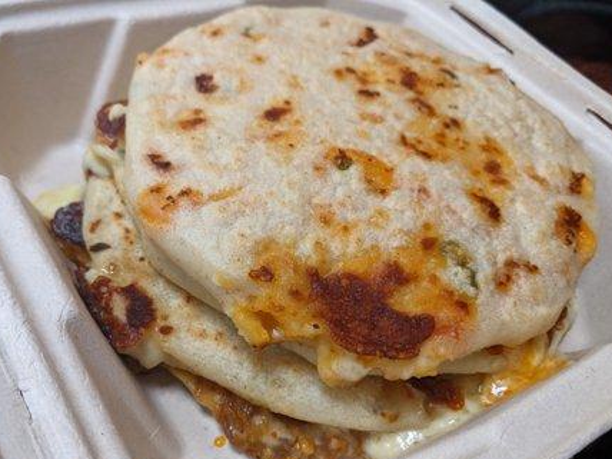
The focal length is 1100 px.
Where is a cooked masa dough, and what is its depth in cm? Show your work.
Pixel: (356, 192)
Opposite edges: (129, 110), (579, 269)
Size in pixels = √((579 - 129)² + (269 - 110)²) = 477 px
True size ≈ 12.5 cm
Distance = focal length · true size / size in pixels = 1100 · 12.5 / 477 = 28.8 cm
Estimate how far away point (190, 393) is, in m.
0.31
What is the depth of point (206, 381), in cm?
29.8
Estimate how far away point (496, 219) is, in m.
0.29
